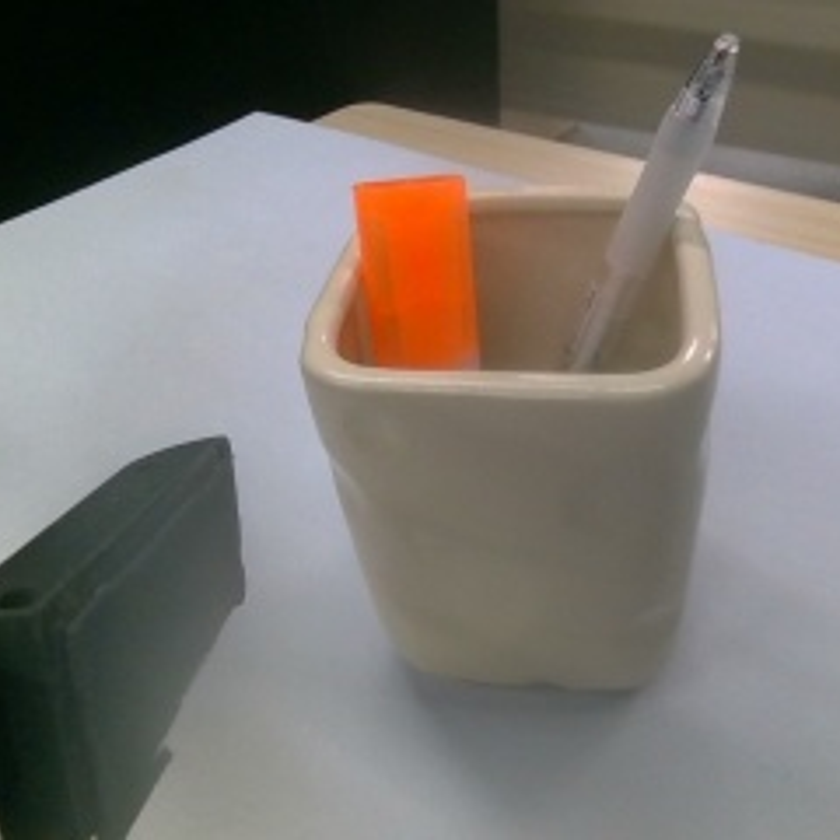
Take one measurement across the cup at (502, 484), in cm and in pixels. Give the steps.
Actual size ≈ 12.2 cm
Opposite edges: (492, 680), (519, 194)
Size in the image = √((519 − 492)² + (680 − 194)²) = 487 px
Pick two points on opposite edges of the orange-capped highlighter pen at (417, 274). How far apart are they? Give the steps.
Actual size ≈ 2.3 cm
Opposite edges: (361, 279), (469, 270)
Size in the image = √((469 − 361)² + (279 − 270)²) = 108 px
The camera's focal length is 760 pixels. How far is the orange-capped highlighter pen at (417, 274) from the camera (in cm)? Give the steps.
Distance = focal length × actual size ÷ size in the image = 760 × 2.3 ÷ 108 = 16.2 cm
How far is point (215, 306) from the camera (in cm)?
36.8
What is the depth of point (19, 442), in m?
0.30
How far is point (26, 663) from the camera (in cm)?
6.0
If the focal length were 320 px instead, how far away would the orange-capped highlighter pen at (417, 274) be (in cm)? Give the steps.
Distance = focal length × actual size ÷ size in the image = 320 × 2.3 ÷ 108 = 6.8 cm
